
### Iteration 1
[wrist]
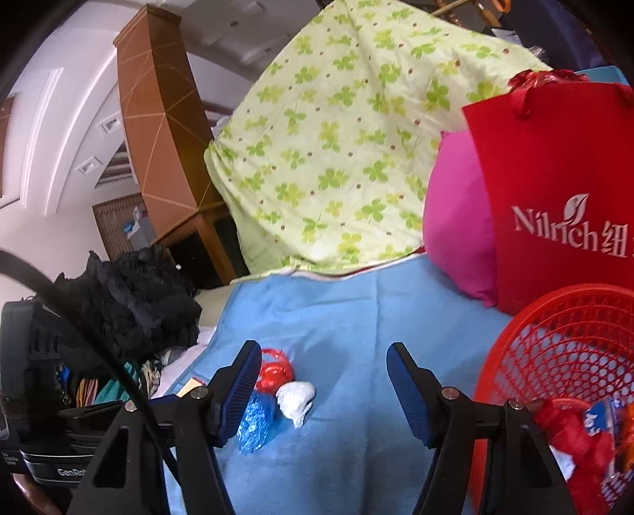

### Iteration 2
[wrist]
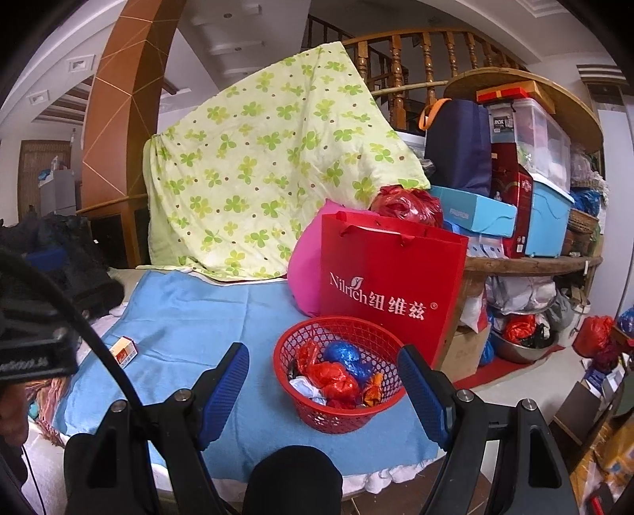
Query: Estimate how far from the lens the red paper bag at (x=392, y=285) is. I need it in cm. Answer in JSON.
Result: {"estimate_cm": 48.1}
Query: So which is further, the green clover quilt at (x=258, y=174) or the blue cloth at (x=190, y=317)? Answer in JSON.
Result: {"estimate": "green clover quilt"}
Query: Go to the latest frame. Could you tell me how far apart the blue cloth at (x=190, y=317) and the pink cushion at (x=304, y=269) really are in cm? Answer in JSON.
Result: {"estimate_cm": 42.7}
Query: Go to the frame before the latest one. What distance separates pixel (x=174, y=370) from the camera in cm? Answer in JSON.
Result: {"estimate_cm": 61.3}
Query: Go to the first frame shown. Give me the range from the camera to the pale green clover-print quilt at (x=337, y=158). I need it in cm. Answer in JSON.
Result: {"estimate_cm": 94.2}
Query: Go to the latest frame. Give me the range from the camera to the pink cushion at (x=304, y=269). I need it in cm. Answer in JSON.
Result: {"estimate_cm": 77.6}
